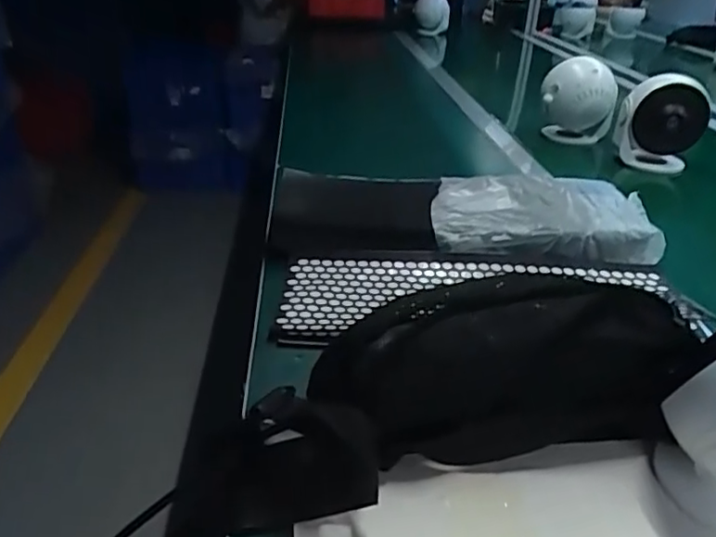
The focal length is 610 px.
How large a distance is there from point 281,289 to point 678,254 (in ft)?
3.528

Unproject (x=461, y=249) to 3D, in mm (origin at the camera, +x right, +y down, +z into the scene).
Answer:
(98, -18, 577)

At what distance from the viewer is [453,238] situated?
57.7 centimetres

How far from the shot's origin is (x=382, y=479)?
36.2 cm

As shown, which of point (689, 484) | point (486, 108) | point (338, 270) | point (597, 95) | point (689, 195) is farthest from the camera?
point (486, 108)

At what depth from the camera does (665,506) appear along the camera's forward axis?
361 mm

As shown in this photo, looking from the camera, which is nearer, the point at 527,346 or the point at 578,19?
the point at 527,346

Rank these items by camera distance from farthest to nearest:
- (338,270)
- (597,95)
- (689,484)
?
(597,95) → (338,270) → (689,484)

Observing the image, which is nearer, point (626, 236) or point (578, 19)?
point (626, 236)

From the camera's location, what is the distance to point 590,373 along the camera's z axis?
37.5 centimetres

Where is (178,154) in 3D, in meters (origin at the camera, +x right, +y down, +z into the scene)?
(-0.815, -0.518, 2.754)

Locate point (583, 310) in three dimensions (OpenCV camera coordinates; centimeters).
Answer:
(14.2, 2.6, 38.4)

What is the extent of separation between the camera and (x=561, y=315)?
38.3cm

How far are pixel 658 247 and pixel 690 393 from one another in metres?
0.305

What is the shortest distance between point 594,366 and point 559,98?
2.331 ft

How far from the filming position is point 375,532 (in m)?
0.333

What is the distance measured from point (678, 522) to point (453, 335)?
166 millimetres

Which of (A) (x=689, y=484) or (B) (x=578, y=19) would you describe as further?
(B) (x=578, y=19)

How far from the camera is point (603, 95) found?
940 millimetres

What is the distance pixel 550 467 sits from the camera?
376mm

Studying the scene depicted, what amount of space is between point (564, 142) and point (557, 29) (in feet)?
4.427

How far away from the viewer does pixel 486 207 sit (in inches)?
24.33

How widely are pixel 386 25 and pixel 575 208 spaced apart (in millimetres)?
1544
